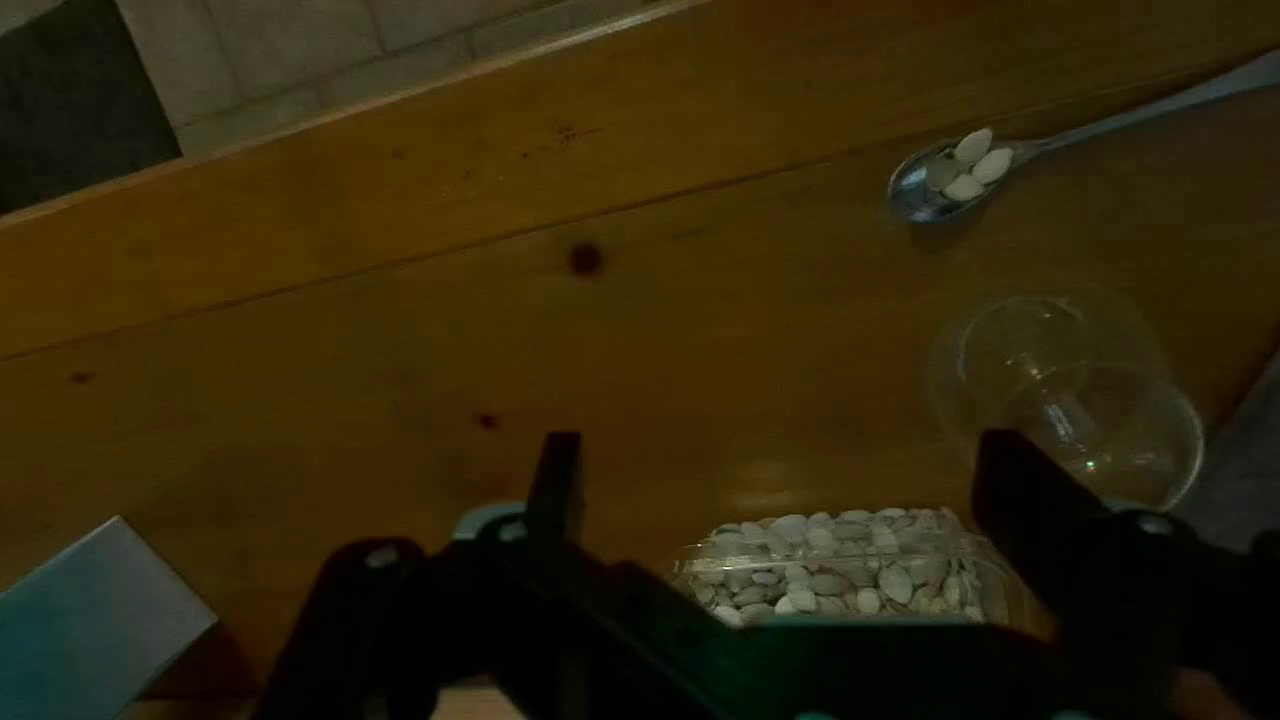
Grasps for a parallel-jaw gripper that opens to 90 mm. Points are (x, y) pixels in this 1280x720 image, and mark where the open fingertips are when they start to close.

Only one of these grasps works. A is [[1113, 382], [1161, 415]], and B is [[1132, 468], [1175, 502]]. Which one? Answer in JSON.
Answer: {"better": "B", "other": "misses"}

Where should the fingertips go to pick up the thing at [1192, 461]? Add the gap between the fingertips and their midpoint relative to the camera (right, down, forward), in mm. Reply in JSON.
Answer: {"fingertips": [[1124, 453], [1202, 511]], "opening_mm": 49, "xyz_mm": [253, 58, 358]}

